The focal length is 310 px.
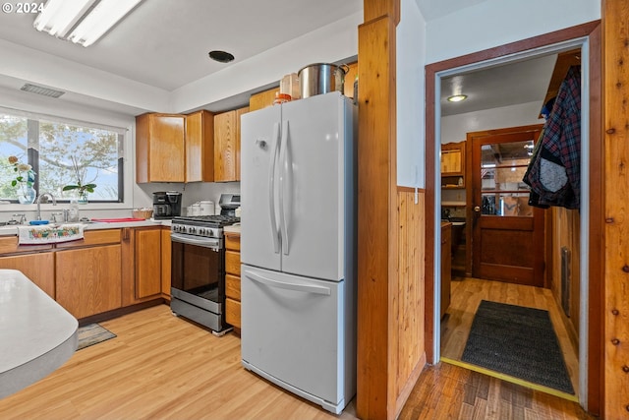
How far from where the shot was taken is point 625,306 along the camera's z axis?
4.86 ft

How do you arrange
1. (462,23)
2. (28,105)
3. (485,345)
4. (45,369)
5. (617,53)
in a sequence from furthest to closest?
(28,105), (485,345), (462,23), (617,53), (45,369)

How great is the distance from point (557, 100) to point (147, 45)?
3.11 metres

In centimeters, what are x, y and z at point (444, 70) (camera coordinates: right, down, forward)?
(87, -93, 204)

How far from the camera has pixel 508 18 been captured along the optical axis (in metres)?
1.82

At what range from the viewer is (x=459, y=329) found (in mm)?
2668

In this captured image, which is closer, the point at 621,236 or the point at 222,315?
the point at 621,236

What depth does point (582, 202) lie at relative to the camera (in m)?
1.68

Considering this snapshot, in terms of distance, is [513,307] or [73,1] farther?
[513,307]

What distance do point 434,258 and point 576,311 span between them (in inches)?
48.8

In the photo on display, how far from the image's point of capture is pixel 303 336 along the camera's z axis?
1699mm

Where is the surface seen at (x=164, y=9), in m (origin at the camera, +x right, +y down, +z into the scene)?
(-1.01, -1.36, 2.07)

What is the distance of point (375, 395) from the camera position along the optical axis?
5.02 feet

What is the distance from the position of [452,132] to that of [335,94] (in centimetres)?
379

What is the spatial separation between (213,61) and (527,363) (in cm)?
354

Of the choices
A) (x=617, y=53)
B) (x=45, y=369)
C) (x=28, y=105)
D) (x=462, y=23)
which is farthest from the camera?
(x=28, y=105)

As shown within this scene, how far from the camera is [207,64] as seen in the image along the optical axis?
296 cm

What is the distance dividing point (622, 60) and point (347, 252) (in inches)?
63.7

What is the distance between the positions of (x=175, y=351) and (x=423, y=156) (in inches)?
89.3

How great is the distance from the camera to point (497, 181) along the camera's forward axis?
14.1 ft

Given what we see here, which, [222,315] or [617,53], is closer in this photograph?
[617,53]

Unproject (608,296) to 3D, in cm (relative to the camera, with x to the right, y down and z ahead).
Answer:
(145, 43, 150)

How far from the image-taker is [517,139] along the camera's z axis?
4.11m
